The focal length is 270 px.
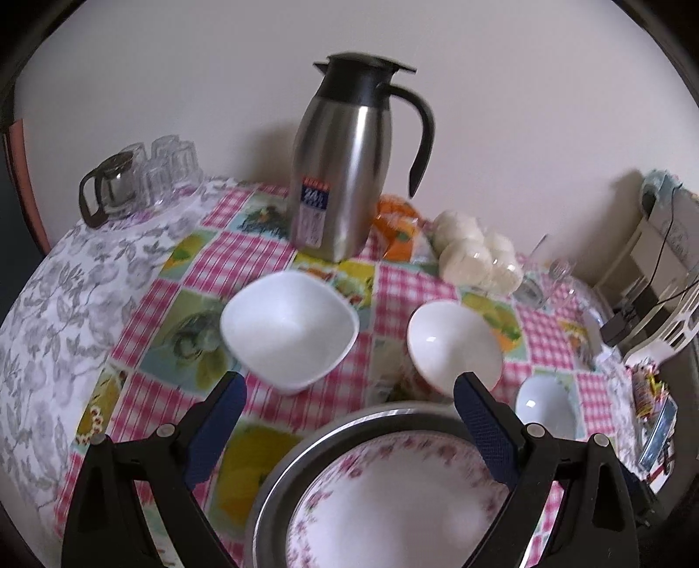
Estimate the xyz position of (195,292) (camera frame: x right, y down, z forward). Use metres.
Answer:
(-0.185, -0.009, 0.288)

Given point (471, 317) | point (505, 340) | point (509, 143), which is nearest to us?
point (471, 317)

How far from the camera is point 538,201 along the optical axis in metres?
0.444

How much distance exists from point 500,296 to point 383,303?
213 millimetres

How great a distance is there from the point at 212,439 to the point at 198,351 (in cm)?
20.6

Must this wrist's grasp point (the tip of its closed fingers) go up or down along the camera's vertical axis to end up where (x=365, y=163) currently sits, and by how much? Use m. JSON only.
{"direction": "up", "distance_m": 0.192}

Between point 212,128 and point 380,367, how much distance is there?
534mm

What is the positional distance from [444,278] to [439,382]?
15.9 cm

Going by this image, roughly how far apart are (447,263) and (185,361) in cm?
34.8

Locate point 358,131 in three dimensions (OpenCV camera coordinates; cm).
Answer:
(1.1, -18.3, 24.9)

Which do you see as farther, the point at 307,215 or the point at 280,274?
the point at 307,215

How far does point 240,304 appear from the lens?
0.754 feet

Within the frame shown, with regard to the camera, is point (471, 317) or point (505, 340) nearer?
point (471, 317)

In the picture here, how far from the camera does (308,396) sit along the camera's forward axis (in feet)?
0.803

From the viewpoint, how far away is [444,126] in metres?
0.382

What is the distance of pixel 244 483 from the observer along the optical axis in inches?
7.00

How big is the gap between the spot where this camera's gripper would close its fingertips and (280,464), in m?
0.091

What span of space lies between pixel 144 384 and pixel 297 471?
0.184 m

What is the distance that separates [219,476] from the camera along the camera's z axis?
6.90 inches

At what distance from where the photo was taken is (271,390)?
24.0 centimetres

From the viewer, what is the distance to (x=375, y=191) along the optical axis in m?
0.321

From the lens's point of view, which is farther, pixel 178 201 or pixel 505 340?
pixel 178 201

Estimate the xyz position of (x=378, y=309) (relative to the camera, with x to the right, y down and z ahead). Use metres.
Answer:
(0.036, 0.011, 0.329)

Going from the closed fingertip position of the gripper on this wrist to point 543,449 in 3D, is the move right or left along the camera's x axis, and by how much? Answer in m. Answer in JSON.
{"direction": "right", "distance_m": 0.058}

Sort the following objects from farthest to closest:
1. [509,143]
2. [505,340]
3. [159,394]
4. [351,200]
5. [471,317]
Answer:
[509,143] → [505,340] → [351,200] → [471,317] → [159,394]

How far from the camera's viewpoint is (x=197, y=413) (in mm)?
74

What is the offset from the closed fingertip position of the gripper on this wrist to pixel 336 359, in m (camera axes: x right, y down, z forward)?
(-0.010, 0.012, 0.078)
